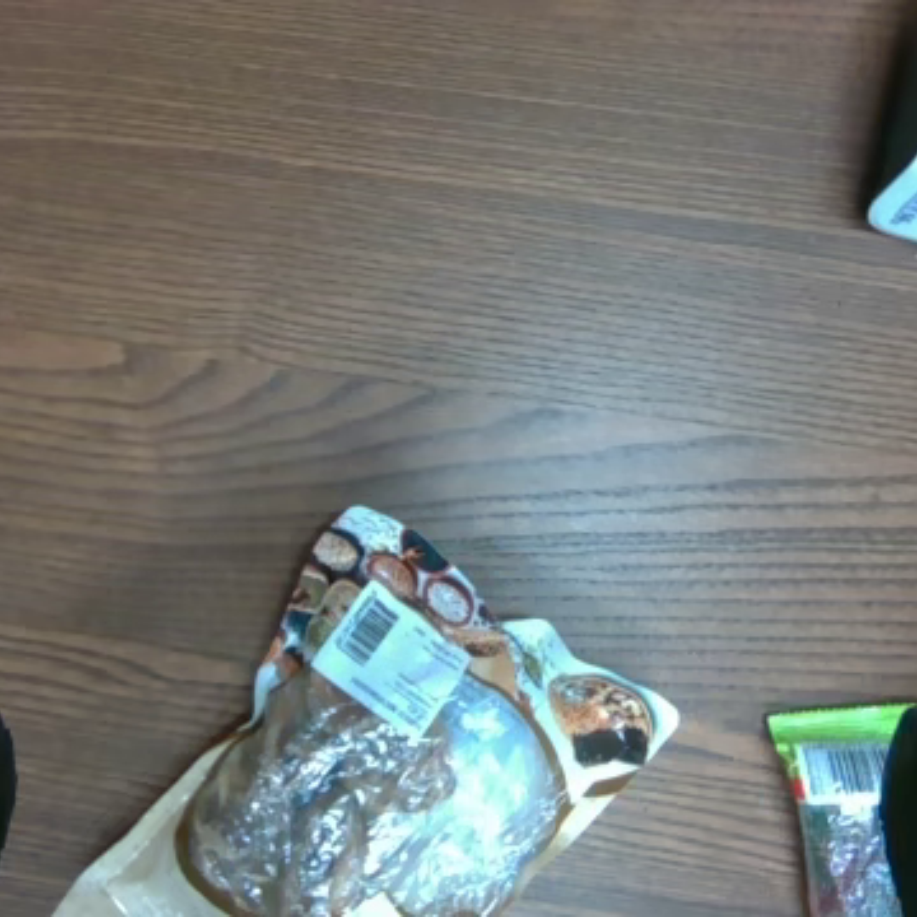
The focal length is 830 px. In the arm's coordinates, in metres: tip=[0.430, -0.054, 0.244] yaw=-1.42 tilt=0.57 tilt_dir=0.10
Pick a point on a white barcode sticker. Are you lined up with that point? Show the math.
White barcode sticker: at (385, 658)
Going straight down, the gripper lands at: (417, 613)
Gap right in the image ~ -0.012 m
Gap up in the image ~ -0.016 m
Image right, in the arm's axes = (cos(yaw), sin(yaw)) = (cos(-1.42), sin(-1.42)) = (0.150, -0.989)
Image up, in the arm's axes = (-sin(yaw), cos(yaw)) = (0.989, 0.150)
Move = gap right * image right + gap up * image up = -0.012 * (0.150, -0.989) + (-0.016) * (0.989, 0.150) = (-0.018, 0.009) m
Goal = tip + move = (0.430, -0.054) + (-0.018, 0.009) = (0.412, -0.045) m
Distance to move = sqrt((-0.018)**2 + 0.009**2) = 0.02012 m
Lined up (within 0.02 m)? 0.02012 >= 0.02, so no
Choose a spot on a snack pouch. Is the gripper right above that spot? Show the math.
Snack pouch: at (436, 750)
Going straight down, the gripper lands at: (417, 613)
Gap right in the image ~ 0.008 m
Gap up in the image ~ -0.049 m
Image right, in the arm's axes = (cos(yaw), sin(yaw)) = (cos(-1.42), sin(-1.42)) = (0.150, -0.989)
Image up, in the arm's axes = (-sin(yaw), cos(yaw)) = (0.989, 0.150)
Move = gap right * image right + gap up * image up = 0.008 * (0.150, -0.989) + (-0.049) * (0.989, 0.150) = (-0.047, -0.015) m
Goal = tip + move = (0.430, -0.054) + (-0.047, -0.015) = (0.383, -0.069) m
Distance to move = sqrt((-0.047)**2 + (-0.015)**2) = 0.049 m
Lined up (within 0.02 m)? 0.049 >= 0.02, so no
